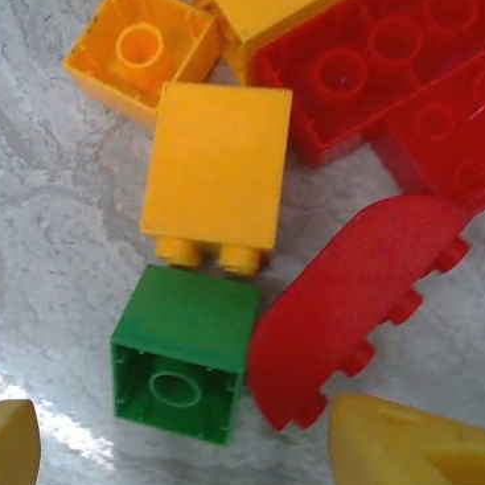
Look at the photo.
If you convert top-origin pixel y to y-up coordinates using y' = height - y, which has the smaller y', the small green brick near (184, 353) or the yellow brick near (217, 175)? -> the small green brick
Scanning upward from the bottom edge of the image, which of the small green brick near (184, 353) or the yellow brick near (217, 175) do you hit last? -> the yellow brick
